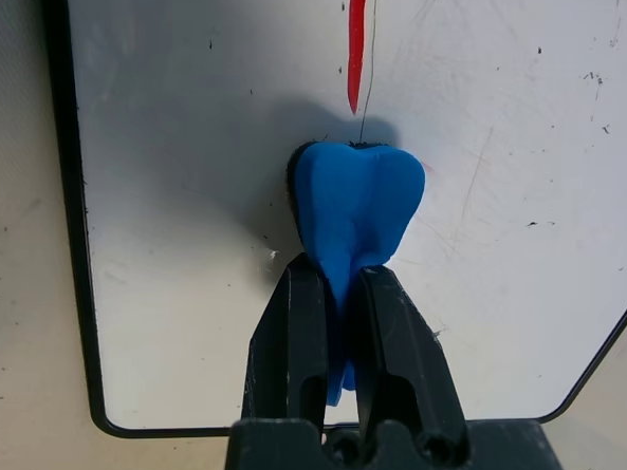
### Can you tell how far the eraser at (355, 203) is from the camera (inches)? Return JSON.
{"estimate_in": 4.3}

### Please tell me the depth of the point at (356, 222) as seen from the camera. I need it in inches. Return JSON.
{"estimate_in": 4.3}

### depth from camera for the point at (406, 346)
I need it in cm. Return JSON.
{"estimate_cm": 8.7}

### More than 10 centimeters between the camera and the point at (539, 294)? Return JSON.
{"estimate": true}

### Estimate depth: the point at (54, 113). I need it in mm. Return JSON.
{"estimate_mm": 104}

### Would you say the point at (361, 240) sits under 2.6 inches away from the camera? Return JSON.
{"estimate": false}

